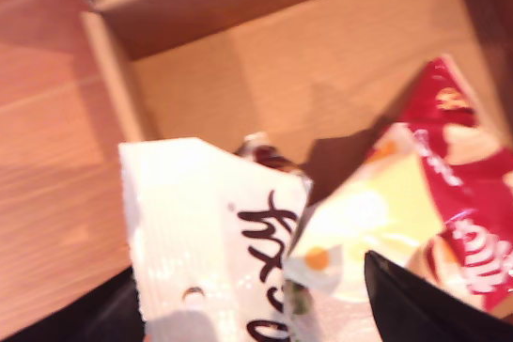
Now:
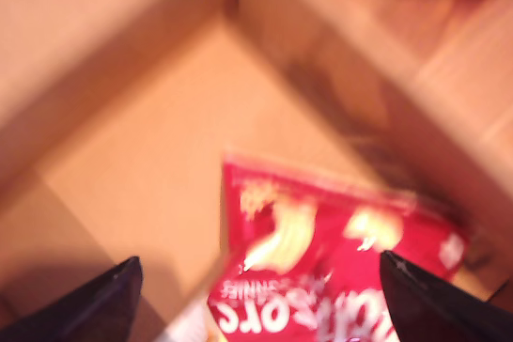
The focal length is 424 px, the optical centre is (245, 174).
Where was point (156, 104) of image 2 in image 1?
[351, 24]
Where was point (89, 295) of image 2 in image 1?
on the gripper
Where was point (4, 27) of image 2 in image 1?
out of view
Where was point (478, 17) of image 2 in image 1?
out of view
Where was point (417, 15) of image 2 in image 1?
out of view
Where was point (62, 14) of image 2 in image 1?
out of view
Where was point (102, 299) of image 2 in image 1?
on the gripper
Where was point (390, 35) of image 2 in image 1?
out of view
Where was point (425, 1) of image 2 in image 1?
out of view
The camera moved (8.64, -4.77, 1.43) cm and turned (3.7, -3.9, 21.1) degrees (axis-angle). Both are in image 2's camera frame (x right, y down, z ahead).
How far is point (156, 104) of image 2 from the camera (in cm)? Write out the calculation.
In image 1: (351, 24)
Lens distortion: small
Without the rotation = (351, 24) rotated by (-3.7, 3.9, -21.1) degrees = (323, 19)
Disparity in x = 323 - 156 = 167 px
Pixels from centre = 323 - 245 = 78 px
Depth = (focal length · move right - pixels from centre · move ahead) / disparity = (424 · 8.64 - 78 · 1.43) / 167 = (3663.36 - 111.54) / 167 = 3551.82 / 167 = 21.3 cm
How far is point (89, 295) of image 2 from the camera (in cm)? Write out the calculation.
In image 1: it moves with the camera, so can't triangulate
Depth by eye ≈ 10.3 cm
